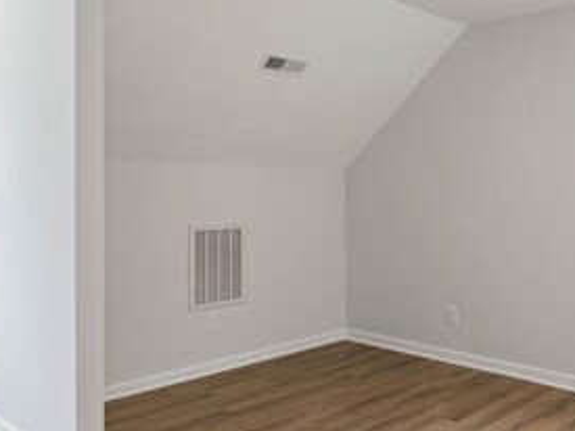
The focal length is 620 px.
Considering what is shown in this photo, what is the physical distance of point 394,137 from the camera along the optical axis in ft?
16.3

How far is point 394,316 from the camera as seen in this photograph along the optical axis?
16.5ft

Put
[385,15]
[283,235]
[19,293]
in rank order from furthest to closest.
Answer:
[283,235], [385,15], [19,293]

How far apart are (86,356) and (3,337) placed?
0.88 m

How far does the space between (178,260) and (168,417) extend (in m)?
1.09

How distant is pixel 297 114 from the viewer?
4.42 metres

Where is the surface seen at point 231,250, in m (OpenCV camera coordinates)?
(-0.40, 0.25, 4.63)

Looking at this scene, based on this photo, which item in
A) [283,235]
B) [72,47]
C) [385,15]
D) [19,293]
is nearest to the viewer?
[72,47]

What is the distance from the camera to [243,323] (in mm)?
4695

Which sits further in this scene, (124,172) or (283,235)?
(283,235)

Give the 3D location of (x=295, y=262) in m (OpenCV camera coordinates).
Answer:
(0.08, 0.37, 5.03)

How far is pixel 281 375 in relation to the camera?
14.4 feet

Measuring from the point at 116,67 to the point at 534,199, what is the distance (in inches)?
109

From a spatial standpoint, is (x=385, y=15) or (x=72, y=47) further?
(x=385, y=15)

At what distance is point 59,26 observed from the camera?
9.22 feet

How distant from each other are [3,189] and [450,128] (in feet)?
9.85

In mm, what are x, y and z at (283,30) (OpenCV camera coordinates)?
(-17, -1112, 3701)

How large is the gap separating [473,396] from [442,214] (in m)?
1.39

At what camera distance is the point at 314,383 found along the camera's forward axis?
420 cm

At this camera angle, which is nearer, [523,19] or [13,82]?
[13,82]

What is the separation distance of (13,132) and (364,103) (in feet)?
8.12

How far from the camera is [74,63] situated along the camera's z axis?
2701mm

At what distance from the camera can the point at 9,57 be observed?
3.30 meters
